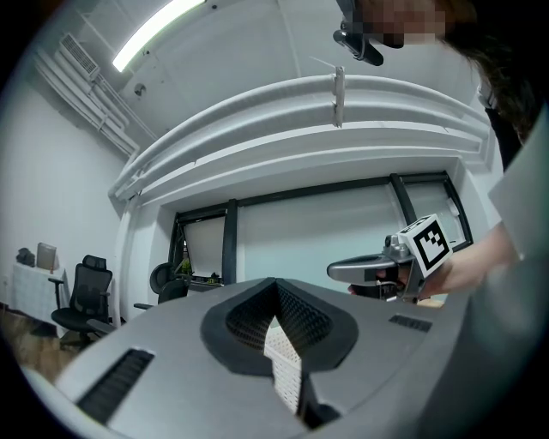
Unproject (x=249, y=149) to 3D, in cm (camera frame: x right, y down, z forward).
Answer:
(-21.2, -58.1, 103.1)

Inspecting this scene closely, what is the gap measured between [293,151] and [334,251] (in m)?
0.94

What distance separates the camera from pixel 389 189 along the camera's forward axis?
1.04m

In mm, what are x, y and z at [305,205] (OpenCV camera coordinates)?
(311, -115, 1242)

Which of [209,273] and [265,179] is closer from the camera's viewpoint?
[265,179]

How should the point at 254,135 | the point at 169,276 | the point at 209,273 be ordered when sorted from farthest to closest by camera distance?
the point at 209,273
the point at 254,135
the point at 169,276

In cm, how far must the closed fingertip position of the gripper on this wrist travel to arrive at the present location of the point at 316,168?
101.7

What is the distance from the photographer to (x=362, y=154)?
0.88 m

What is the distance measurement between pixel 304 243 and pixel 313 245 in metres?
0.09

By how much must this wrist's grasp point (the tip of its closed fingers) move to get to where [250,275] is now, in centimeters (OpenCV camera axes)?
(-23.2, 49.9, 103.7)

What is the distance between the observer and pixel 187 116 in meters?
1.57

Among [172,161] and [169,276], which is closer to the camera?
[169,276]

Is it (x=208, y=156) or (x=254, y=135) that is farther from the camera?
(x=208, y=156)

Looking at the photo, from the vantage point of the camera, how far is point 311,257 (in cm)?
107.5

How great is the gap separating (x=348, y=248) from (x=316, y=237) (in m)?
0.29

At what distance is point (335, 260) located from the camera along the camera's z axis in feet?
3.33

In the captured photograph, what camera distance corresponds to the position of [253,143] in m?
1.01

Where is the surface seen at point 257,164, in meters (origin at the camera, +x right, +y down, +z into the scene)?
(-0.146, -0.480, 1.119)

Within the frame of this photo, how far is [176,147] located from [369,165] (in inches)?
68.74

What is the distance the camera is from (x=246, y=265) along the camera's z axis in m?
1.19

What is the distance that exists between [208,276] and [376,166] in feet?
7.38

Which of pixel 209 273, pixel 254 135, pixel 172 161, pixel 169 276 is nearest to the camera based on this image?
pixel 169 276

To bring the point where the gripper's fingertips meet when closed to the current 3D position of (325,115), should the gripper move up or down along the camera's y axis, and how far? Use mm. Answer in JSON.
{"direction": "up", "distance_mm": 760}

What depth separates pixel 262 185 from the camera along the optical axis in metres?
1.16

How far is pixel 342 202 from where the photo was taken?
1.16 m

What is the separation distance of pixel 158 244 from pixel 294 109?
6.352 feet

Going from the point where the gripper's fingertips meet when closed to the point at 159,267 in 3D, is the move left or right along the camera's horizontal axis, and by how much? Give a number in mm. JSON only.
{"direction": "left", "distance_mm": 666}
